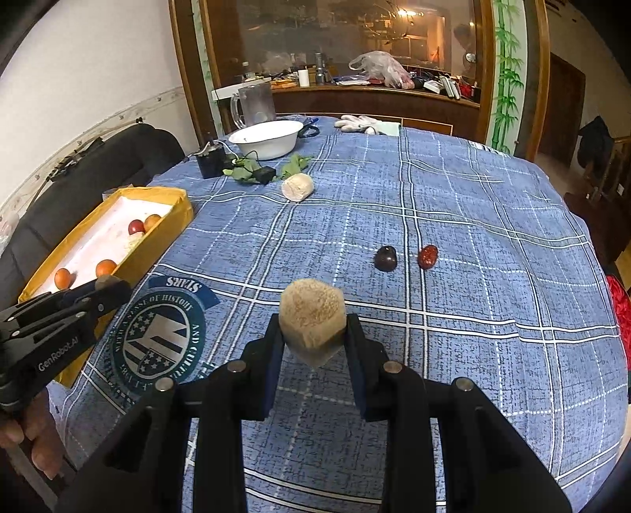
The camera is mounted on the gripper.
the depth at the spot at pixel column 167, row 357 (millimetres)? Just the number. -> 163
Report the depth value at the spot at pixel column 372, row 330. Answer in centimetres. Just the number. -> 17.2
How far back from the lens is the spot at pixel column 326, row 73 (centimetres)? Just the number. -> 76.6
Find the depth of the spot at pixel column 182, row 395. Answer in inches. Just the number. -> 2.5
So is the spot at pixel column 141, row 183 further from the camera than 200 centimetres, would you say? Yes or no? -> No
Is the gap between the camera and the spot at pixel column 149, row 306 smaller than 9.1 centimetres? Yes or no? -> No
